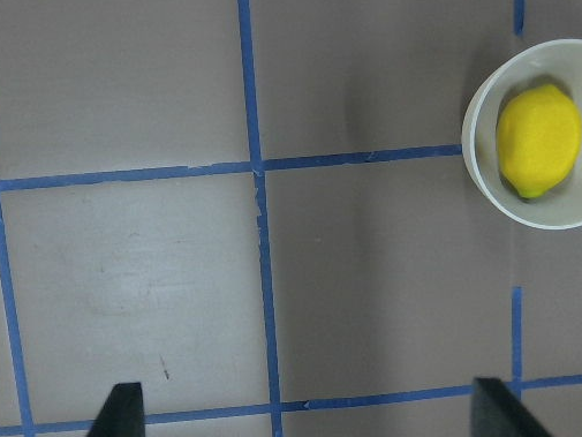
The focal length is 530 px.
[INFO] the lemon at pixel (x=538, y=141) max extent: 0.093 m.
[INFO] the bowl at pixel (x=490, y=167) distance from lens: 0.495 m.
